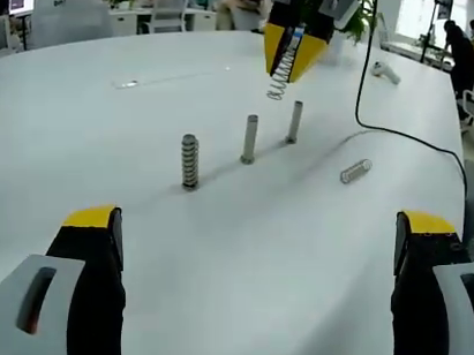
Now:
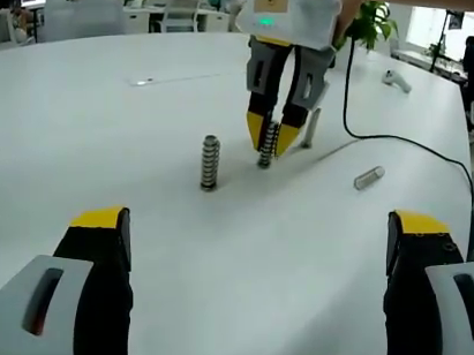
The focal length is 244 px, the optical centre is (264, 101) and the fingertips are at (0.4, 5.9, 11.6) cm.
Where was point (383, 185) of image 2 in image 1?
[371, 178]
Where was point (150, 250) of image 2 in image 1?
[141, 251]
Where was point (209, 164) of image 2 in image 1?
[189, 163]
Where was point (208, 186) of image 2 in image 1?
[190, 185]
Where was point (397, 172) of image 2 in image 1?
[385, 164]
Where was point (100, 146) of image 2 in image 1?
[88, 150]
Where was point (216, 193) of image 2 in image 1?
[199, 191]
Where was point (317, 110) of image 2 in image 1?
[299, 103]
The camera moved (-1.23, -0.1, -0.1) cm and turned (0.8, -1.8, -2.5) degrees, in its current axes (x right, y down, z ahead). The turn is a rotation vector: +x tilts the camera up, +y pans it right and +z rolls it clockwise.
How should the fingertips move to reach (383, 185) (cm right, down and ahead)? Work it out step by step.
Same point in image 1: (371, 178)
Lens distortion: too large to triangulate
Depth ≈ 26.9 cm
Right of the camera ≈ 15.2 cm
Down from the camera ≈ 10.7 cm
From the fingertips = (right, down, depth) − fingertips = (15.2, 10.7, 26.9) − (0.4, 5.9, 11.6) = (14.8, 4.8, 15.3) cm
Would closing now pinch that exact spot? no
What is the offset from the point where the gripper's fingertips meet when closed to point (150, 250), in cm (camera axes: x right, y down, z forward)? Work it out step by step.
Same point in image 1: (141, 251)
Lens distortion: too large to triangulate
Depth ≈ 14.6 cm
Right of the camera ≈ -8.7 cm
Down from the camera ≈ 11.4 cm
From the fingertips = (right, down, depth) − fingertips = (-8.7, 11.4, 14.6) − (0.4, 5.9, 11.6) = (-9.1, 5.5, 3.0) cm
Would closing now pinch that exact spot? no
